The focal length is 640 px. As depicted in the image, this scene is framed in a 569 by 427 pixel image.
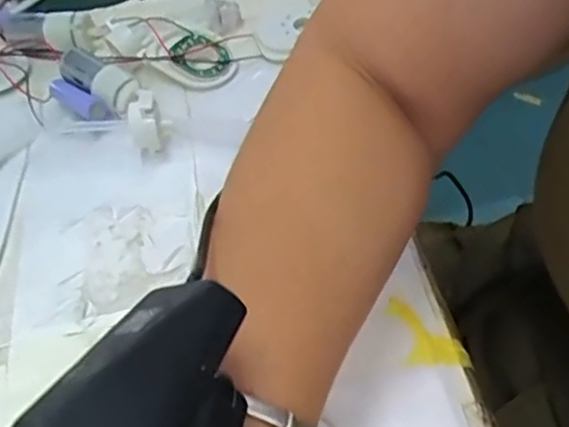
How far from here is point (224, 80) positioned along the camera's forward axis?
435mm

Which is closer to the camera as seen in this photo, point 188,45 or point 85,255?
point 85,255

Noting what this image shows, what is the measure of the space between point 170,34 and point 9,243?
0.182 metres

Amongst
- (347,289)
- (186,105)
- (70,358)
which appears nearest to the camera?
(347,289)

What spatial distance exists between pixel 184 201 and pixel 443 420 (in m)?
0.187

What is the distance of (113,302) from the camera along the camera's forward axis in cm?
33.3

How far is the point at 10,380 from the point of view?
0.311 m

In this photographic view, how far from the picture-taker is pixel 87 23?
46.8cm

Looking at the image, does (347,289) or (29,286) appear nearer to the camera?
(347,289)

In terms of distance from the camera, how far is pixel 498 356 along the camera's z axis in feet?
1.194

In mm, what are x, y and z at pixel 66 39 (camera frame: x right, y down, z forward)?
(-154, -123, 463)

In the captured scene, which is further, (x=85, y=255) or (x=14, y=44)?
(x=14, y=44)

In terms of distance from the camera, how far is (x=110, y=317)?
12.88 inches

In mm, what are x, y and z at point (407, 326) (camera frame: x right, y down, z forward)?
(58, 53, 302)

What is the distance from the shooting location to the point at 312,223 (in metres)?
0.226

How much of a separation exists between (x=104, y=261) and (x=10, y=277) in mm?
52

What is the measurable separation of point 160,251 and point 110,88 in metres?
0.118

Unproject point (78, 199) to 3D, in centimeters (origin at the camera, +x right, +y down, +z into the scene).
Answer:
(-12.0, -0.8, 37.7)

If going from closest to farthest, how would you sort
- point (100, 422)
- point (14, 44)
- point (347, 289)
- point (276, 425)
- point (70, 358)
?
point (100, 422), point (276, 425), point (347, 289), point (70, 358), point (14, 44)

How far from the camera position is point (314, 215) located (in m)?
0.227

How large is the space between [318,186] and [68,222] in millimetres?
195

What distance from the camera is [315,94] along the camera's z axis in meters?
0.263

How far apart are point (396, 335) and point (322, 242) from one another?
96 millimetres
